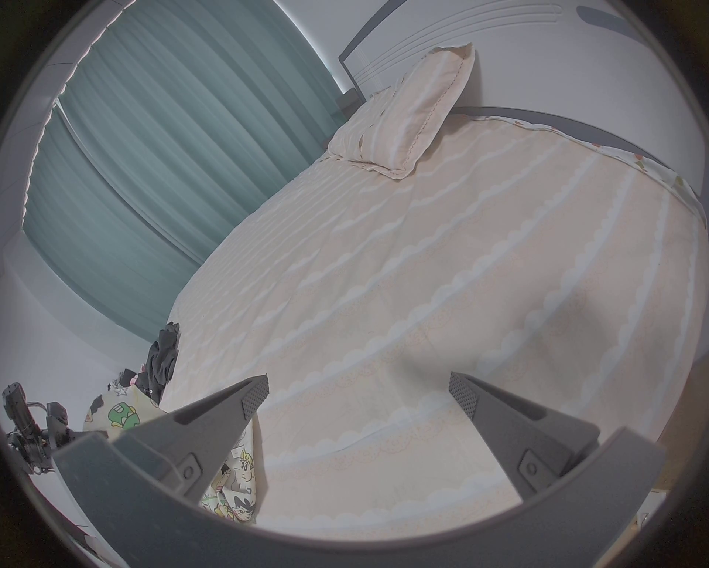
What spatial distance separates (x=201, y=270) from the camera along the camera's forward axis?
109.8 cm

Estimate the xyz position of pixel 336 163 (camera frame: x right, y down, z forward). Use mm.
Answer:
(-68, -471, 671)

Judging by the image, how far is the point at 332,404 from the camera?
17.8 centimetres

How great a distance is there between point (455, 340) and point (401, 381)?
0.06 m

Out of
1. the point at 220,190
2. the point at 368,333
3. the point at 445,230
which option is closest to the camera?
the point at 368,333

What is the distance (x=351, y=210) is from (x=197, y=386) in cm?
52.9

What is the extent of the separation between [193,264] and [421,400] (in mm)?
1959

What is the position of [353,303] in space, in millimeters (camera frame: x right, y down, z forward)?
(0, 24, 240)

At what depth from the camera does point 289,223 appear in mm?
543

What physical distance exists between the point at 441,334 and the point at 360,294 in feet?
0.36

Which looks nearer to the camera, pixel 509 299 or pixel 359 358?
pixel 509 299

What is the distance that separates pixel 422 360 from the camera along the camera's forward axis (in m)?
0.16

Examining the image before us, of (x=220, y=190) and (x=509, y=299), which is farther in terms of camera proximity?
(x=220, y=190)

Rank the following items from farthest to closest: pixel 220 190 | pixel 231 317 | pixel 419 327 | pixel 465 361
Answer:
1. pixel 220 190
2. pixel 231 317
3. pixel 419 327
4. pixel 465 361

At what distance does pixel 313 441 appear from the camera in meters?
0.16

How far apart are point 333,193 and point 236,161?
1.15 metres

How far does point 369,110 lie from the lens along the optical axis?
22.91 inches

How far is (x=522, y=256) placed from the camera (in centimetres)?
15.7

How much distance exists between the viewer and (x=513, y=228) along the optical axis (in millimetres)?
176

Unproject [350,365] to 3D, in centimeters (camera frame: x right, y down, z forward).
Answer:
(-0.3, 8.6, 19.5)

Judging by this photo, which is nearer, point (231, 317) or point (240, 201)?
point (231, 317)

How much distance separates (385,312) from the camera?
0.686 ft

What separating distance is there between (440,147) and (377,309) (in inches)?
16.13
